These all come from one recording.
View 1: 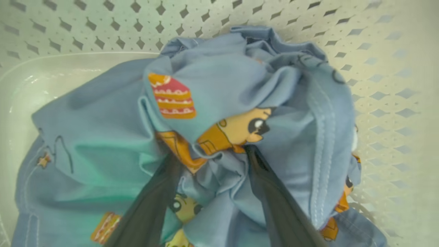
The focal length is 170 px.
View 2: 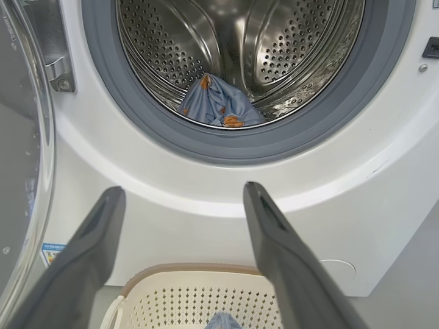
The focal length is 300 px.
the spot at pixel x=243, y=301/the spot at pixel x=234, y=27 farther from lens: the spot at pixel x=234, y=27
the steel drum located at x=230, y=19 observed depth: 569 millimetres
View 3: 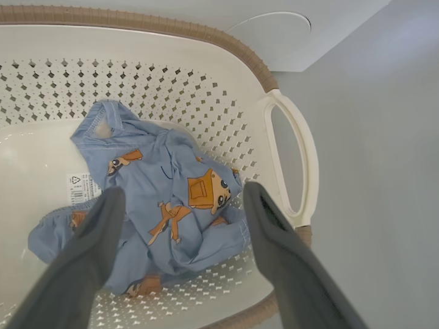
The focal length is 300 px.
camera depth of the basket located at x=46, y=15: 192 millimetres
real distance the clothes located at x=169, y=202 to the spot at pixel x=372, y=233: 310 millimetres
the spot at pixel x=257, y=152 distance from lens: 278 millimetres
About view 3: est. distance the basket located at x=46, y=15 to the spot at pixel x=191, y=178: 186 millimetres
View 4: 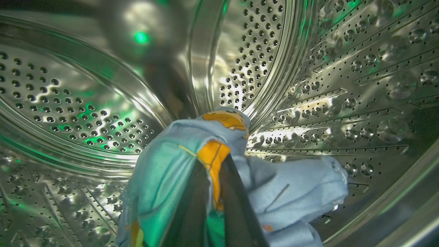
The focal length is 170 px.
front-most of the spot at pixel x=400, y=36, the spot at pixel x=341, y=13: the spot at pixel x=400, y=36
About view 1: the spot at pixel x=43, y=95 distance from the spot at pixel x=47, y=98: 3 millimetres
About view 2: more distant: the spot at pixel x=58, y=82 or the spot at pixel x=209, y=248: the spot at pixel x=209, y=248
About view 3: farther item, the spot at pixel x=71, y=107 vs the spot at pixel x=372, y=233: the spot at pixel x=372, y=233
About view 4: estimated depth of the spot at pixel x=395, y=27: 169 millimetres
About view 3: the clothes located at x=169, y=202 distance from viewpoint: 290 millimetres
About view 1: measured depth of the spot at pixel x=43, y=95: 116 millimetres
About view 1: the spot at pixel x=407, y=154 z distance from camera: 99 millimetres
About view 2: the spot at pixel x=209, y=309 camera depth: 505 millimetres
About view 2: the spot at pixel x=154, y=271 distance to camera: 460 millimetres
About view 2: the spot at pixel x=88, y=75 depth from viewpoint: 317 millimetres
